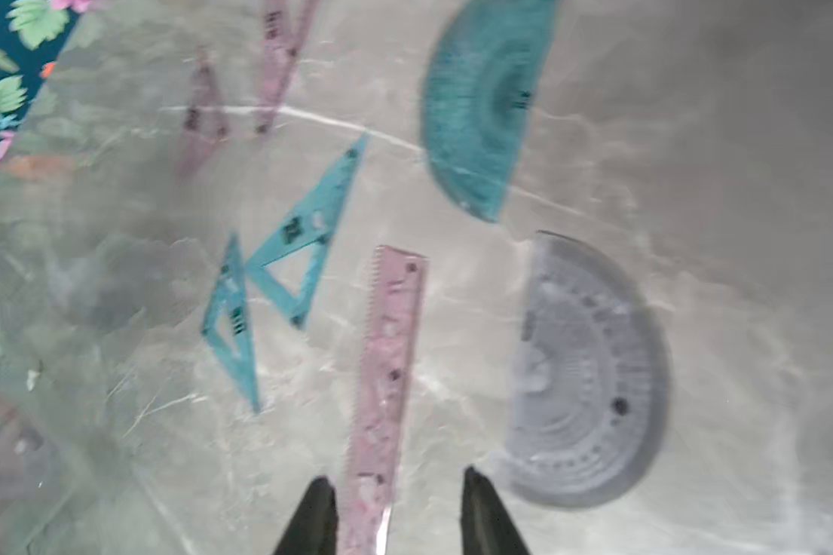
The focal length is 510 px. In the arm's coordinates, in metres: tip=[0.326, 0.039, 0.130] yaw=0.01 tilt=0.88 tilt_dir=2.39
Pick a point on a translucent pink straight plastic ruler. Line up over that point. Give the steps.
Translucent pink straight plastic ruler: pixel (369, 489)
Spot straight below the gripper: (607, 391)
Offset right in the image ≈ -0.119 m
Offset up in the image ≈ -0.063 m
Image right, in the arm's axes = (cos(yaw), sin(yaw)) = (cos(0.01), sin(0.01)) = (1.000, 0.010)
Image up, in the arm's axes = (-sin(yaw), cos(yaw)) = (-0.010, 1.000)
Move = offset right × image right + offset up × image up = -0.119 × (1.000, 0.010) + (-0.063) × (-0.010, 1.000) = (-0.118, -0.064) m
Goal = tip + move = (0.326, 0.039) + (-0.118, -0.064) = (0.208, -0.025) m
Distance to move = √((-0.118)² + (-0.064)²) = 0.134 m
Lined up already (within 0.02 m)? 0.134 ≥ 0.02, so no
